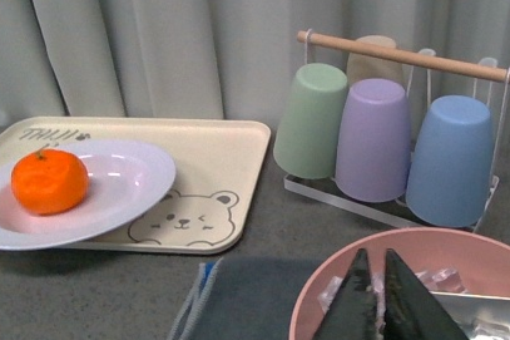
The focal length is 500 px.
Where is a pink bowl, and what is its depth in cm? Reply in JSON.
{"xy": [495, 269], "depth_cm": 38.1}
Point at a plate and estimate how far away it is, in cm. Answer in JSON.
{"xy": [130, 173], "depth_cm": 61.8}
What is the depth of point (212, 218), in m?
0.560
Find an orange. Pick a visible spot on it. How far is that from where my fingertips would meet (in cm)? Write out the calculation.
Where the fingertips would meet: pixel (361, 261), depth ≈ 10.0 cm
Orange: pixel (50, 177), depth ≈ 53.5 cm
Forward = object depth - fingertip depth = 53.5 - 10.0 = 43.5 cm
Right of the fingertips ≈ -30.1 cm
Down from the fingertips ≈ 0.8 cm
Distance = sqrt(forward^2 + right^2 + down^2) = sqrt(43.5^2 + (-30.1)^2 + 0.8^2) = 52.9 cm
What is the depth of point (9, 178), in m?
0.569
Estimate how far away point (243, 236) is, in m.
0.540
